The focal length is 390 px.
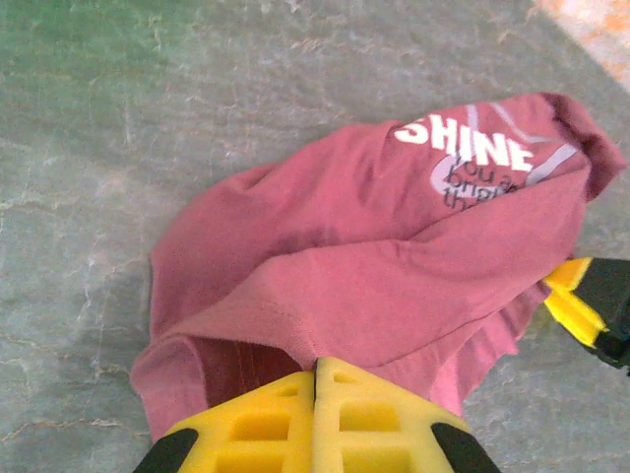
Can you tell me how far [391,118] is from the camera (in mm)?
322

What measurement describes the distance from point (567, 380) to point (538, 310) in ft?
0.251

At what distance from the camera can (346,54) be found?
12.23 inches

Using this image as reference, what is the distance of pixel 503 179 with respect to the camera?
1.062ft

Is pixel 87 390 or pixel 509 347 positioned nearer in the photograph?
pixel 87 390

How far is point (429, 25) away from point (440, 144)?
5.35 inches

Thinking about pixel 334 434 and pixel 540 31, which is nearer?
pixel 334 434

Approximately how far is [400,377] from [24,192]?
248 millimetres

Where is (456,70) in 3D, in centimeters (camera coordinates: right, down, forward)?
(14.0, -16.0, 36.8)

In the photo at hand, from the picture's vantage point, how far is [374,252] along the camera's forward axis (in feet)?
0.884

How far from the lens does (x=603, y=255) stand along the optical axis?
0.439m

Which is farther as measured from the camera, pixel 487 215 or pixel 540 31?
pixel 540 31

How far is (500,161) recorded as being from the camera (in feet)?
1.073

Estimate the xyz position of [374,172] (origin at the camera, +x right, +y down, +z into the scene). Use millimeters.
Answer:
(47, -47, 282)

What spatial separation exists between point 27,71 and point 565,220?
1.350ft

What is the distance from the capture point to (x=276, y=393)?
0.251 feet

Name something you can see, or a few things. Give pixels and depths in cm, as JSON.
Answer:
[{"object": "cloth", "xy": [375, 256], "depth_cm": 26.9}]

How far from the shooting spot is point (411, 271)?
27.6 centimetres
